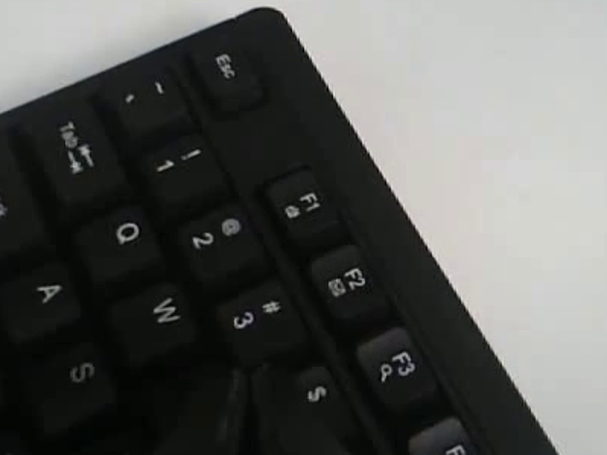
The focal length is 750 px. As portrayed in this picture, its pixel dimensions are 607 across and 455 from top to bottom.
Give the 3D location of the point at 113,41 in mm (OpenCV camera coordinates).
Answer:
(-48, -47, 189)

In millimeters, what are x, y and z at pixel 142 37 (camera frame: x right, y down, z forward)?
(-41, -48, 190)

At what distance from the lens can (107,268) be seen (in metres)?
0.148

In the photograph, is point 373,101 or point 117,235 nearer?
point 117,235

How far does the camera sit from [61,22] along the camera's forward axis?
7.48 inches

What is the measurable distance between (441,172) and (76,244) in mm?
86

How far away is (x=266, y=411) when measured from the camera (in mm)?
97

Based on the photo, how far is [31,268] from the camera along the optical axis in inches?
5.81

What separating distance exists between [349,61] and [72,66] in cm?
6.9

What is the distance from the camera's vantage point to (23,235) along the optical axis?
0.490 ft

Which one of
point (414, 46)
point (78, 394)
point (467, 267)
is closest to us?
point (78, 394)

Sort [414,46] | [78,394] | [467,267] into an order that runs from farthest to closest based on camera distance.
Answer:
[414,46], [467,267], [78,394]

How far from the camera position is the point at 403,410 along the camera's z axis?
0.461 ft

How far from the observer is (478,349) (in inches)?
5.84

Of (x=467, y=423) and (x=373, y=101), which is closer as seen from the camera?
(x=467, y=423)

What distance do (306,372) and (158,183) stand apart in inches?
1.97

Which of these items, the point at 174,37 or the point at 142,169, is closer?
the point at 142,169

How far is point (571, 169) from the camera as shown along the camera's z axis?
0.185 metres

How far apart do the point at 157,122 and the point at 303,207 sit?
3.7 cm

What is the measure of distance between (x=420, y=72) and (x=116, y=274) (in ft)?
0.307

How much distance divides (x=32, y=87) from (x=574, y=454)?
14.7 centimetres

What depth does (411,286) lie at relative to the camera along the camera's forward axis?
152 millimetres

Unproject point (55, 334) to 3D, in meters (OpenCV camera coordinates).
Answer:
(-0.048, 0.021, 0.142)
